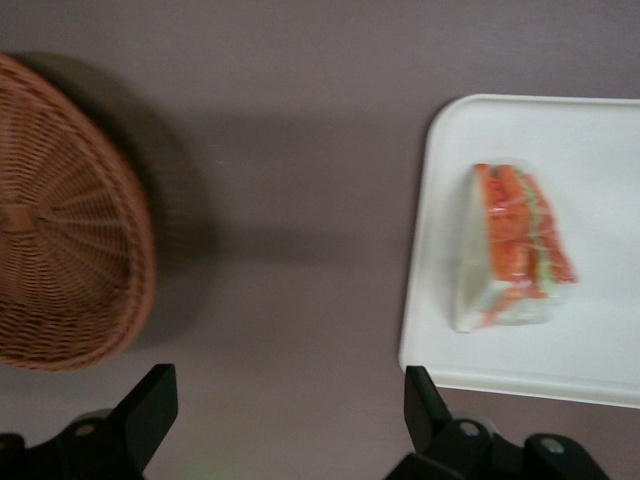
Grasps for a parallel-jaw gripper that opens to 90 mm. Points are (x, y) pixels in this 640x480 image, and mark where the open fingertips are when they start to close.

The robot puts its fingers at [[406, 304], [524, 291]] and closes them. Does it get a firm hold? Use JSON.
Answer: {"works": false, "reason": "finger_hits_object"}

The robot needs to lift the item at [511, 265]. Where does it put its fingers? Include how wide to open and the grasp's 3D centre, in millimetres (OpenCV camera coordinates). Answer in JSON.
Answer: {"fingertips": [[445, 265], [580, 288]], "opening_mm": 89, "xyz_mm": [127, 21, 258]}

